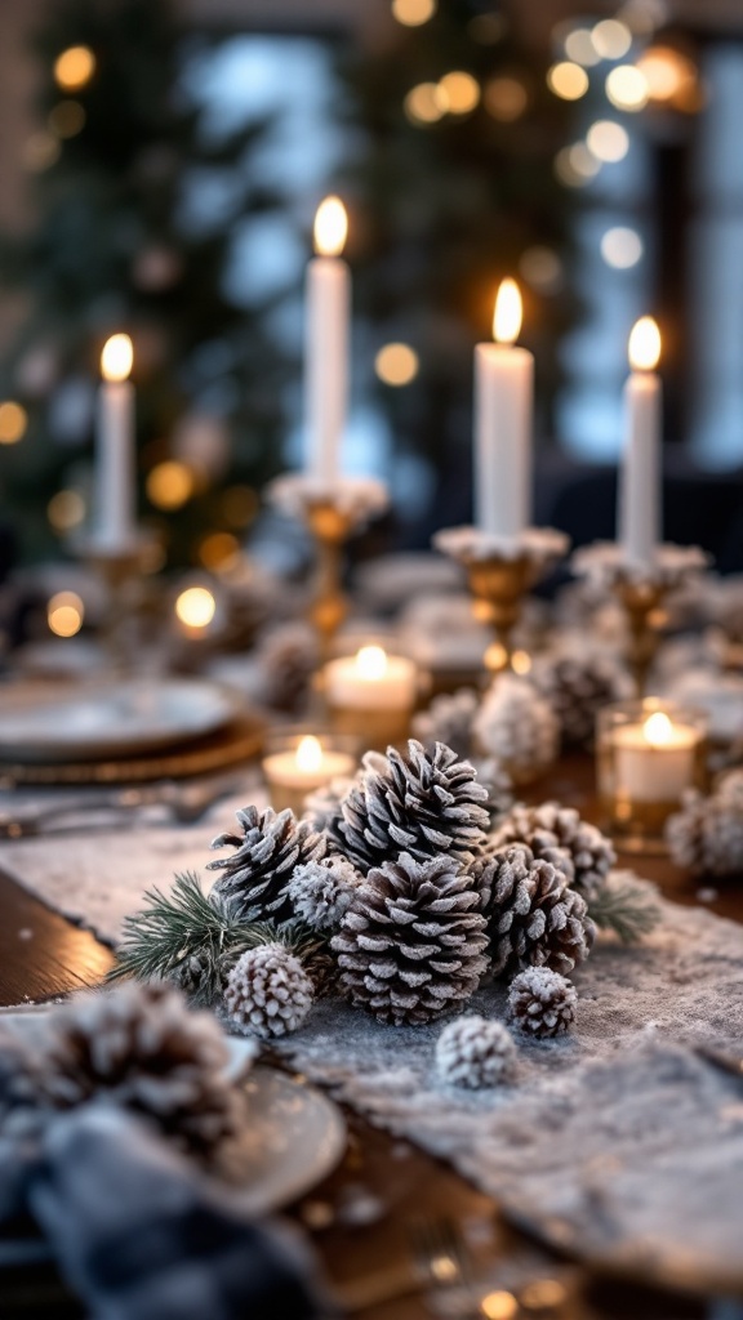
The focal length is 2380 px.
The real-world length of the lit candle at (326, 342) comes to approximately 17 centimetres.
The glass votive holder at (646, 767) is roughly 6 centimetres across.
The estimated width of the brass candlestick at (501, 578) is 8 centimetres.
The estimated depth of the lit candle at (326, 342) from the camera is 146 centimetres.
